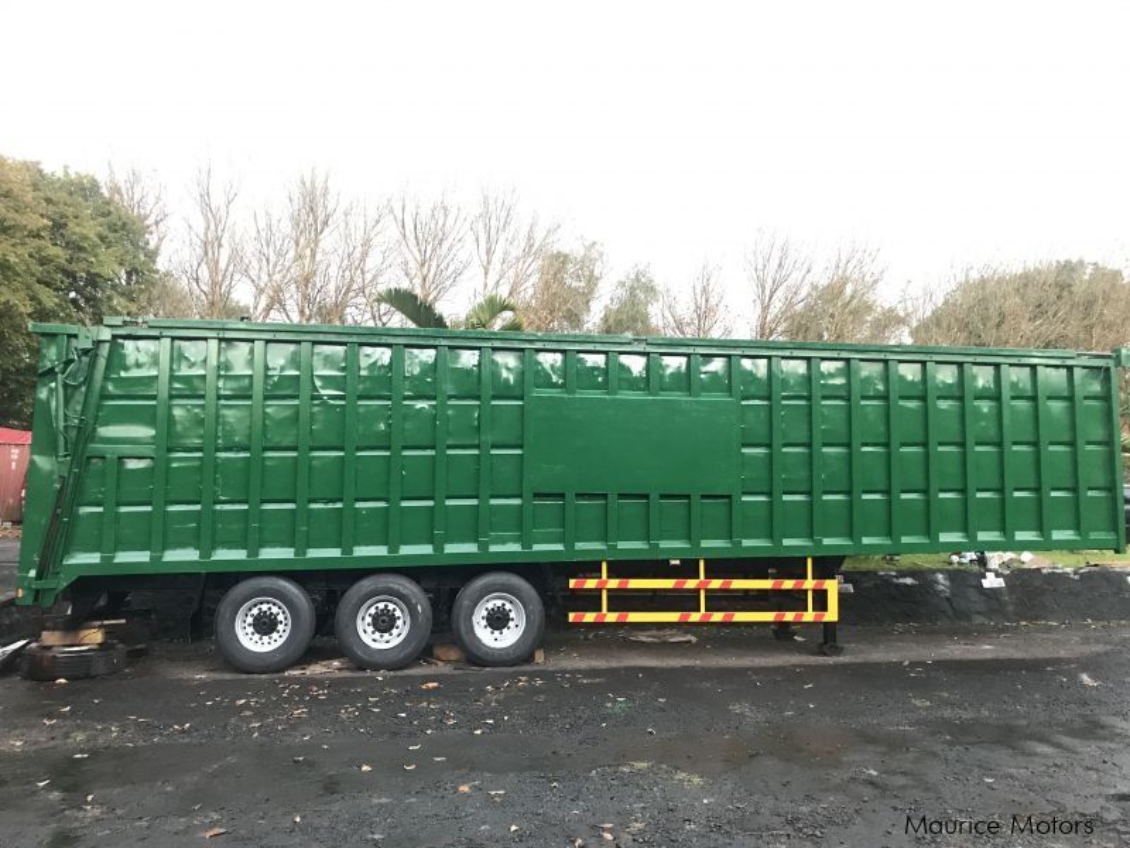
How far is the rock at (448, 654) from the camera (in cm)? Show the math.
Edges: (431, 653), (464, 654)
True size ≈ 31.0 cm
Apparent size = √((464 - 431)² + (654 - 653)²) = 33 px
Focal length ≈ 750 px
Depth = focal length · true size / apparent size = 750 · 31.0 / 33 = 704.5 cm
